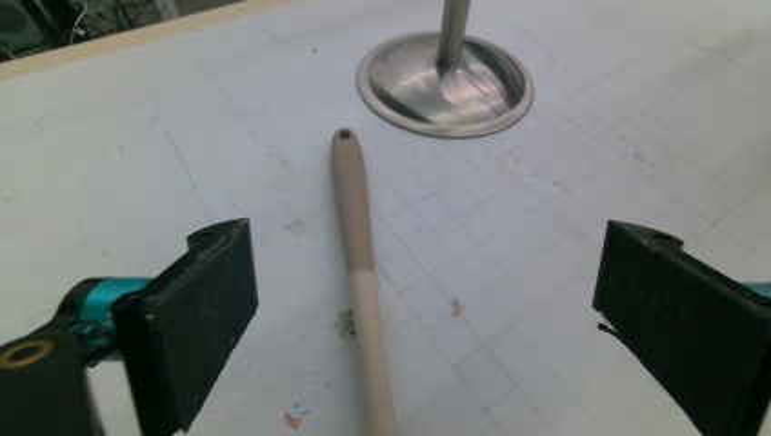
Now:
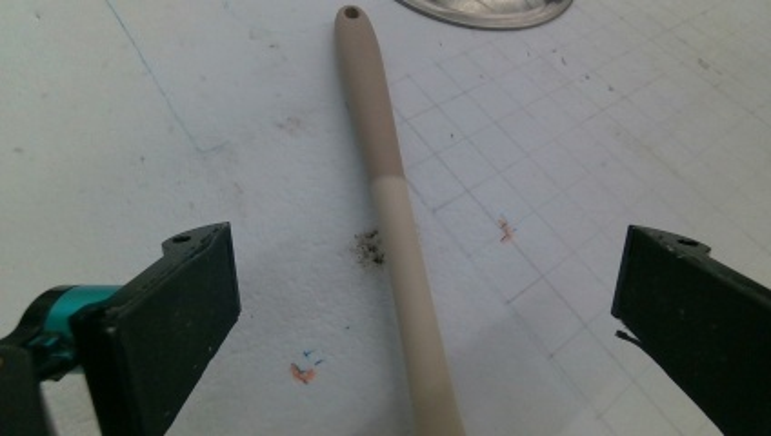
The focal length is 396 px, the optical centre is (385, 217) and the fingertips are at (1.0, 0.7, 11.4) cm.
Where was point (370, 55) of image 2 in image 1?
[356, 169]
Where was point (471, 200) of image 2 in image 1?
[431, 283]
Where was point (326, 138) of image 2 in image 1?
[320, 236]
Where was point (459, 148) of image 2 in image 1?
[424, 240]
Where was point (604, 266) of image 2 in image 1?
[536, 335]
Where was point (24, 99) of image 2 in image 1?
[109, 213]
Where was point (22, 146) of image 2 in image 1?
[107, 249]
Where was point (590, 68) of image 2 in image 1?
[539, 166]
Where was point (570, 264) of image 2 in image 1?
[507, 334]
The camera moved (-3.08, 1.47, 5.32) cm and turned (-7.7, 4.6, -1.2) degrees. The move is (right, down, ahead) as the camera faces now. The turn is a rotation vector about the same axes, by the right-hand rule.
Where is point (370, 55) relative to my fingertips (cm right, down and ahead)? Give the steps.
Match in image 1: (356, 169)
Lens distortion: small
Without the rotation = (356, 169) rotated by (7.7, -4.6, 1.2) degrees = (324, 112)
Disparity in y = 112 - 55 = 57 px
Pixels from centre = 112 - 217 = -105 px
Depth = (focal length * move down - pixels from centre * move ahead) / disparity = (396 * 1.47 - (-105) * 5.32) / 57 = (582.12 - (-558.6)) / 57 = 1140.72 / 57 = 20.0 cm
Right of the camera = (x - centre x) * depth / focal length = (370 - 385) * 20.0 / 396 = -0.8 cm
Down from the camera = (y - centre y) * depth / focal length = (55 - 217) * 20.0 / 396 = -8.2 cm
Offset = (right, down, depth) - fingertips = (-0.8, -8.2, 20.0) - (1.0, 0.7, 11.4) = (-1.8, -8.9, 8.6) cm
If I closed now, would that point be between the fingertips? no
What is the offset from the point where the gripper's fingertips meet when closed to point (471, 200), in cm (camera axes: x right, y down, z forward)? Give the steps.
Match in image 1: (431, 283)
Lens distortion: small
Without the rotation = (431, 283) rotated by (7.7, -4.6, 1.2) degrees = (398, 230)
Disparity in x = 398 - 471 = -73 px
Pixels from centre = 398 - 385 = 13 px
Depth = (focal length * move right - pixels from centre * move ahead) / disparity = (396 * (-3.08) - 13 * 5.32) / (-73) = (-1219.68 - 69.16) / (-73) = -1288.84 / (-73) = 17.7 cm
Right of the camera = (x - centre x) * depth / focal length = (471 - 385) * 17.7 / 396 = 3.8 cm
Down from the camera = (y - centre y) * depth / focal length = (200 - 217) * 17.7 / 396 = -0.8 cm
Offset = (right, down, depth) - fingertips = (3.8, -0.8, 17.7) - (1.0, 0.7, 11.4) = (2.8, -1.5, 6.3) cm
If I closed now, would that point be between the fingertips? no
